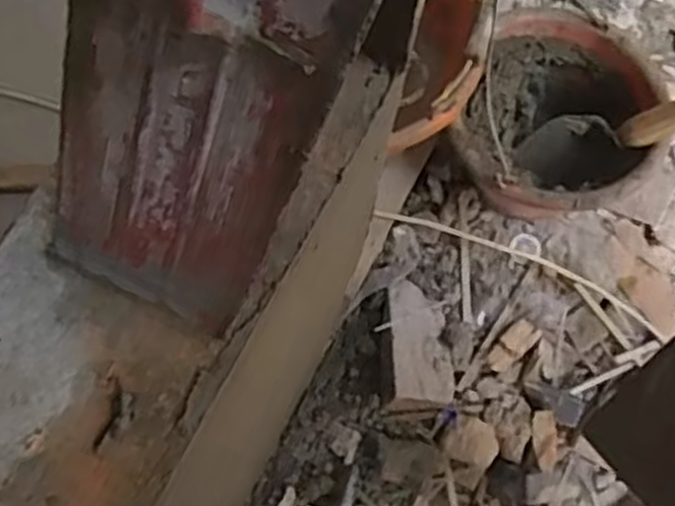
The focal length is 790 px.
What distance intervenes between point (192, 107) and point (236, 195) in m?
0.04

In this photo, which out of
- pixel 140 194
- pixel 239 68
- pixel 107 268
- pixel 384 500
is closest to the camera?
pixel 239 68

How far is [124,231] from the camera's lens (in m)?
0.32

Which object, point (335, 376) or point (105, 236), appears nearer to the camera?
point (105, 236)

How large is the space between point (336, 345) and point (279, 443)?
13.9 centimetres

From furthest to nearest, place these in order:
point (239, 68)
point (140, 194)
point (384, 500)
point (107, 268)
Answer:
point (384, 500)
point (107, 268)
point (140, 194)
point (239, 68)

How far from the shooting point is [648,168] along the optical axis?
88.0 cm

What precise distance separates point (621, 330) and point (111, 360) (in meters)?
0.77

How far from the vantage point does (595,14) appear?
44.71 inches

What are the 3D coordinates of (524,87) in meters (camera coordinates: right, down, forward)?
(0.233, -0.206, 0.988)

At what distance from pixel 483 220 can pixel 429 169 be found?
0.321 feet

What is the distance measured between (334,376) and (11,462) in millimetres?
684

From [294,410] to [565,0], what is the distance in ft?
2.31

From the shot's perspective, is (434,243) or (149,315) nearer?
(149,315)

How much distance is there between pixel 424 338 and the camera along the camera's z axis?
96.3 cm

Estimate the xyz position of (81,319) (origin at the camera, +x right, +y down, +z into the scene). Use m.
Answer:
(-0.111, 0.029, 0.341)

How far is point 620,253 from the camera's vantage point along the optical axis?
3.312 feet

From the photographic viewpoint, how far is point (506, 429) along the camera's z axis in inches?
37.33

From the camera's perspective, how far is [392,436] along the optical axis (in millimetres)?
944

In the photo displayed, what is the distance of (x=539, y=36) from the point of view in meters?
0.96

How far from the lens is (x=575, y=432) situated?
0.94 m

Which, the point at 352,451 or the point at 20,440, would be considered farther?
the point at 352,451

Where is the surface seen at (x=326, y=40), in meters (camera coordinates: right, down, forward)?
(-0.003, -0.065, 0.239)
